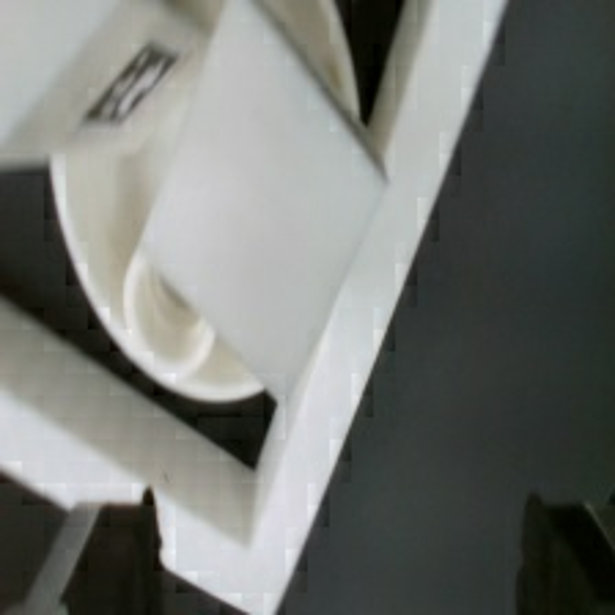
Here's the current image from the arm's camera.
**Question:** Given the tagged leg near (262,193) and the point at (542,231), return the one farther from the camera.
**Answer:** point at (542,231)

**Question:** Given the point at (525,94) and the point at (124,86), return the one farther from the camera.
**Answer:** point at (525,94)

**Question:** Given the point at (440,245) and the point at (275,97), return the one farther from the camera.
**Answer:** point at (440,245)

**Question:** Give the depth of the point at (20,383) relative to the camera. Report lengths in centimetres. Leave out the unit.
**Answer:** 16.6

